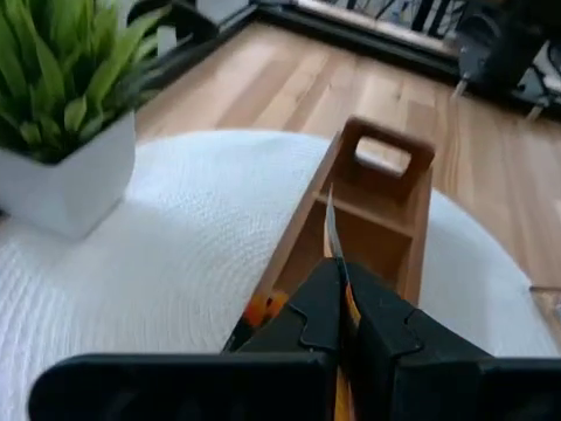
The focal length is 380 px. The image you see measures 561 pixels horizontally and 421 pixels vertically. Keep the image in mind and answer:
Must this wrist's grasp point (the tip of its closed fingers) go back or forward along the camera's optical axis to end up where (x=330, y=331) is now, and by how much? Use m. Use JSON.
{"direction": "back", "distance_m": 0.044}

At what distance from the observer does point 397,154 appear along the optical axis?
0.295m

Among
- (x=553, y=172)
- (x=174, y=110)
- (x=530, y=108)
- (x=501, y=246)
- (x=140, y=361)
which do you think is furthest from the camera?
(x=530, y=108)

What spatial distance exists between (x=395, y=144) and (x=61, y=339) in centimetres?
23.9

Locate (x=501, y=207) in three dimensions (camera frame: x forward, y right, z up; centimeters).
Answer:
(34.2, 21.0, 0.3)

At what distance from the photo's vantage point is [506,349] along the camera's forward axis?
9.14 inches

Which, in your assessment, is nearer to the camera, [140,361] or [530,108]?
[140,361]

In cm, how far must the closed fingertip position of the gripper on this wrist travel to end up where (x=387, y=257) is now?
14.0

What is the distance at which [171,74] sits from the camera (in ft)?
1.283

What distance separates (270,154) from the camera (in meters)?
0.336

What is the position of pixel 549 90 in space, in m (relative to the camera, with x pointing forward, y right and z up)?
(0.507, 0.383, 0.171)

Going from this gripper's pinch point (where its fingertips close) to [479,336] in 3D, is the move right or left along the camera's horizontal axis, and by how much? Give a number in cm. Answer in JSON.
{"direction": "right", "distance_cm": 11.2}

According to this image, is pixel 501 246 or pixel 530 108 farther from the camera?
pixel 530 108

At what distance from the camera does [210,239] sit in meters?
0.262

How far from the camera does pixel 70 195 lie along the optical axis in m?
0.212

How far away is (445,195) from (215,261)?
22.1 cm

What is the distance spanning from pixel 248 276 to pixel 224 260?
0.064 ft

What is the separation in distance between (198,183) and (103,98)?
11.3 cm

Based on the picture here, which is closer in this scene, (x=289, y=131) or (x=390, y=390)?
(x=390, y=390)

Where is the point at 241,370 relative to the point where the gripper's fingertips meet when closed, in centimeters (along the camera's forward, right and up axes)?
(-7.4, -2.2, 0.5)

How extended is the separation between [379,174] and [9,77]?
0.231 m

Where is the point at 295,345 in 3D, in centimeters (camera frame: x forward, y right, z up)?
(6.0, 0.2, -2.1)

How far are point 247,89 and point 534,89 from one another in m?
0.407

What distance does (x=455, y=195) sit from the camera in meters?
0.344

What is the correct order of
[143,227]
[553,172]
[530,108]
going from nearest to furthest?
[143,227]
[553,172]
[530,108]

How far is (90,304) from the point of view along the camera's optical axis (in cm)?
21.6

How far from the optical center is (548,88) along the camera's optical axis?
51.2cm
